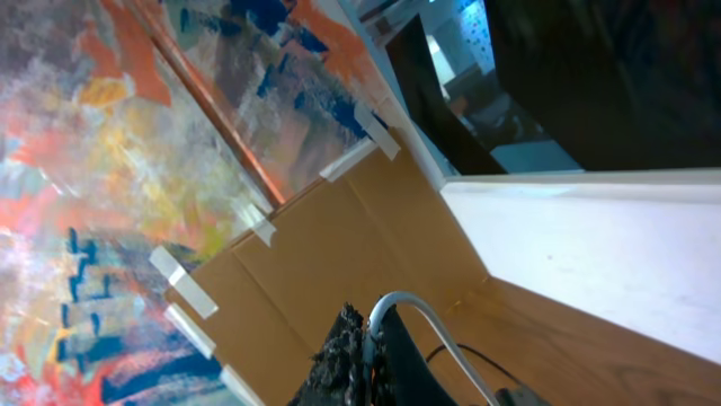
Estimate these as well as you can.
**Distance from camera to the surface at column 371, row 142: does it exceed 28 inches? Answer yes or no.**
yes

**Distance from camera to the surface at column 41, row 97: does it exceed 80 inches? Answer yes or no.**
no

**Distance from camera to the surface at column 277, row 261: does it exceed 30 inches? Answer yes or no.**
yes

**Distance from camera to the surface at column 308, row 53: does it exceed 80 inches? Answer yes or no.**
no

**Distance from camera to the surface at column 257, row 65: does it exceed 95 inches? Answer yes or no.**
no

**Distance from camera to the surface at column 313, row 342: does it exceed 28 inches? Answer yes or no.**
yes

